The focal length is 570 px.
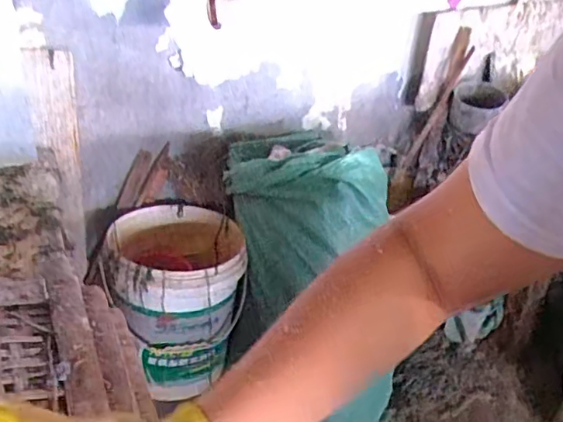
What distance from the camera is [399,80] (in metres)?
1.599

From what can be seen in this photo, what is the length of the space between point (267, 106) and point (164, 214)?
1.283 ft

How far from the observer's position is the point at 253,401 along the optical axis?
0.302 m

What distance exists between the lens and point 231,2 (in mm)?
1282

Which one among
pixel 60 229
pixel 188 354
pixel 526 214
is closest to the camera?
pixel 526 214

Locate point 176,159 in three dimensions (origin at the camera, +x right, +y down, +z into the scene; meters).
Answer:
(-0.257, -0.126, 1.385)

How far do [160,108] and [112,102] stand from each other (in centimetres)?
11.7

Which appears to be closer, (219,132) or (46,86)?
(46,86)

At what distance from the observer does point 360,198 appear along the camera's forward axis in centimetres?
110.7

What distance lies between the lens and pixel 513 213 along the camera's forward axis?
0.275m

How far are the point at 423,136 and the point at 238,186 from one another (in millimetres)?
658

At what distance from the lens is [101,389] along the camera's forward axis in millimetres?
529

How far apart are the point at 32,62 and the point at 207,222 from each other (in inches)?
21.01

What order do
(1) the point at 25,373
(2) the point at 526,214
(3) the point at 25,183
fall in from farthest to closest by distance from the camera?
(3) the point at 25,183
(1) the point at 25,373
(2) the point at 526,214

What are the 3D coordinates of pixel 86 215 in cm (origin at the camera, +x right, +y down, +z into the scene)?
(-47.8, 1.0, 138.7)

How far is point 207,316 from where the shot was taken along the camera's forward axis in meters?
1.192

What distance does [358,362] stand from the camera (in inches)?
13.26

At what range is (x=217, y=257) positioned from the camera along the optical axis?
136.6 centimetres

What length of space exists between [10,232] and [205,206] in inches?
20.86

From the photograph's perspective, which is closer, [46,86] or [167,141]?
[46,86]

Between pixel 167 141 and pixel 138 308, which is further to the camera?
pixel 167 141

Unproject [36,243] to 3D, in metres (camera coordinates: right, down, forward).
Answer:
(-0.408, 0.054, 0.942)

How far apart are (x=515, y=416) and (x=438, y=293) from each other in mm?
1371
